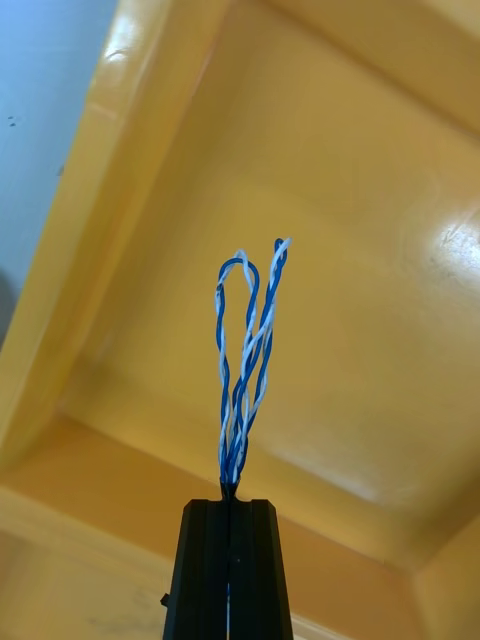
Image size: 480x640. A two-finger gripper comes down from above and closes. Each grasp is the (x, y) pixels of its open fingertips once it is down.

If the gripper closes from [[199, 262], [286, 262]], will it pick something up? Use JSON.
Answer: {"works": false, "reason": "slips"}

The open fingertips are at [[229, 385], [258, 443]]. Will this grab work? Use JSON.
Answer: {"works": true}

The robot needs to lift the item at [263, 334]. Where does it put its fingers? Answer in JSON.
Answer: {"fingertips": [[205, 425], [269, 432]]}

